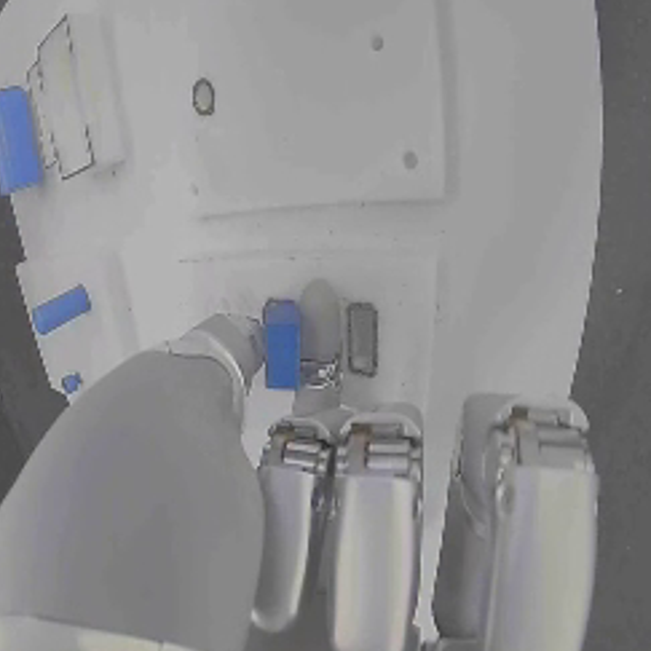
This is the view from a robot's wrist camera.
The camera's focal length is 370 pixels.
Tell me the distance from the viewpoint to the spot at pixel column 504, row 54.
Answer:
8.8 cm
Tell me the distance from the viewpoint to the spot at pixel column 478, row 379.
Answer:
11.7 cm
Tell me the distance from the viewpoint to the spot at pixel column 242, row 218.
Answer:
13.6 cm
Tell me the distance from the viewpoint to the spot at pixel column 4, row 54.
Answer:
16.3 cm
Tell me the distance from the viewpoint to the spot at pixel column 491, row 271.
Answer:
10.7 cm
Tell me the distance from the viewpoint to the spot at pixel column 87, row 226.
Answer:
18.1 cm
